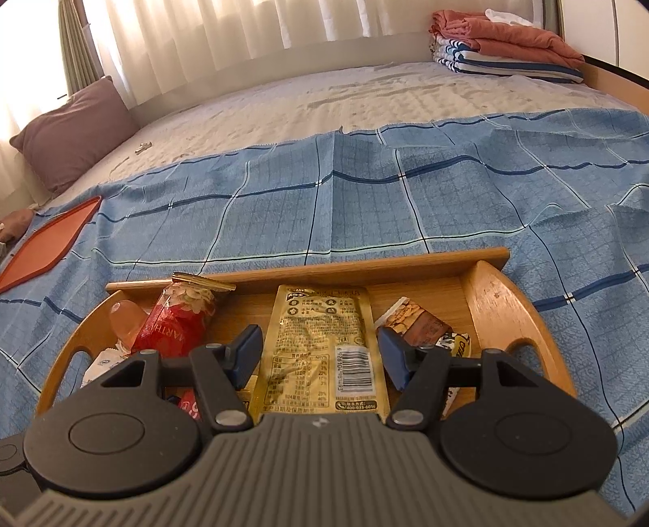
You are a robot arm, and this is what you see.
How far apart are the point at (308, 103) and the point at (558, 135) in real space, point to point? Tell me briefly.
Answer:
Taking depth into account, the point at (308, 103) and the point at (558, 135) are 60.2 cm apart.
If I'm looking through this camera, how far away is the point at (456, 179)? Tell me briefly.
Answer:
From the viewpoint of this photo, the point at (456, 179) is 29.9 cm away.
What depth would a depth sensor at the camera report for the point at (272, 322)? Tell me briefly.
Answer:
From the viewpoint of this photo, the point at (272, 322) is 17.1 cm away.
Need depth of the point at (512, 191) from the camera. Tell me briefly.
Answer:
In camera coordinates, the point at (512, 191) has a depth of 27.6 cm.
From where this photo was taken, how far away is the point at (558, 135)? Tell me briefly.
Answer:
Relative to the camera, the point at (558, 135) sits at a depth of 34.9 cm.
